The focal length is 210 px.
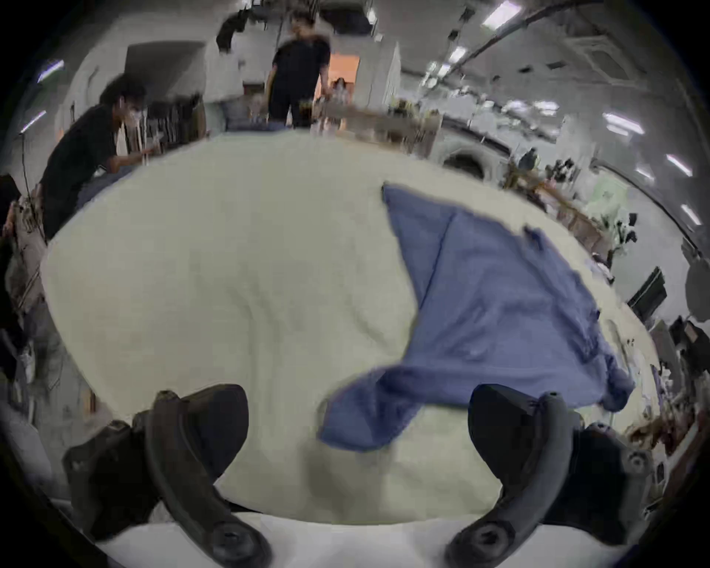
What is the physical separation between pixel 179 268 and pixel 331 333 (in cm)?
18.6

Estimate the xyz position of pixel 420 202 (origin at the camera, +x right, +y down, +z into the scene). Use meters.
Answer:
(0.133, -0.168, 0.395)

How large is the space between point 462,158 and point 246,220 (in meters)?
1.61

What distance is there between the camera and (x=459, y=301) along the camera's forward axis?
244 mm

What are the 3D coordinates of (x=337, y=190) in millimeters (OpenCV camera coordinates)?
(-32, -172, 360)

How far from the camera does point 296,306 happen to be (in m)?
0.20

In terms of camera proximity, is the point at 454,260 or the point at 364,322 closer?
the point at 364,322

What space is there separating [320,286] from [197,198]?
276mm

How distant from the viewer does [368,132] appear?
1.64m

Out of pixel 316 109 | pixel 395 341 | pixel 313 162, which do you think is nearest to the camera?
pixel 395 341

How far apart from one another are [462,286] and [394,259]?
10.0 centimetres

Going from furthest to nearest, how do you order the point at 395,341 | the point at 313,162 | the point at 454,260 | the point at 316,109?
the point at 316,109
the point at 313,162
the point at 454,260
the point at 395,341

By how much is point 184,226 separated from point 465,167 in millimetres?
1730

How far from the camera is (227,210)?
26.1 cm

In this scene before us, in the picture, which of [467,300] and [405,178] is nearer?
[467,300]

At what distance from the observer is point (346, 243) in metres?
0.27

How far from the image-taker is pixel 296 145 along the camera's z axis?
534mm

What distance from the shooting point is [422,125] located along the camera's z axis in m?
1.18

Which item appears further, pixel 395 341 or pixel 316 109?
pixel 316 109

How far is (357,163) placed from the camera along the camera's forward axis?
0.50 meters

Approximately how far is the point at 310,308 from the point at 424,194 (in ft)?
1.29

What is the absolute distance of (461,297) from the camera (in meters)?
0.25

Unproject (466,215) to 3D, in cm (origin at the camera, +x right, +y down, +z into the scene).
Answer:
(23.5, -14.8, 39.3)
